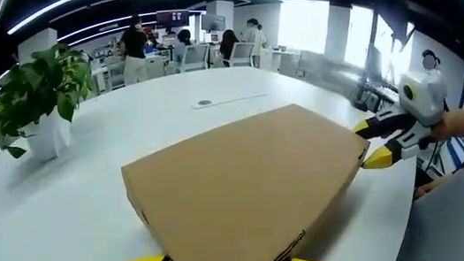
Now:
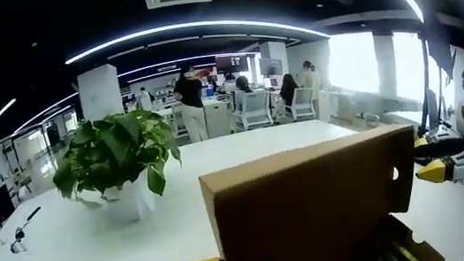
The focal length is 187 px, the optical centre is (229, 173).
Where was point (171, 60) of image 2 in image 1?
[114, 19]
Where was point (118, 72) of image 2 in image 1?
[59, 36]
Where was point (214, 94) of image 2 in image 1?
[153, 50]
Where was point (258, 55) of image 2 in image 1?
[203, 13]
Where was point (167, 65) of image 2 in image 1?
[109, 24]
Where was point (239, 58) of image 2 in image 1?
[181, 13]
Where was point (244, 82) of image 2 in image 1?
[185, 35]
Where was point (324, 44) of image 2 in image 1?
[276, 7]
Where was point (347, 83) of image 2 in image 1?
[294, 44]
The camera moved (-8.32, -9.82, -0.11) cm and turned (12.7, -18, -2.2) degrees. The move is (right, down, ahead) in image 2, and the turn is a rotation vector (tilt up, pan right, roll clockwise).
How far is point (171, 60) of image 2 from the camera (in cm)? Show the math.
In image 1: (114, 19)
Lens distortion: too large to triangulate
Estimated depth ≈ 515.7 cm
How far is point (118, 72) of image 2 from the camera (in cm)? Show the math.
In image 1: (59, 36)
Lens distortion: too large to triangulate
Estimated depth ≈ 468.8 cm
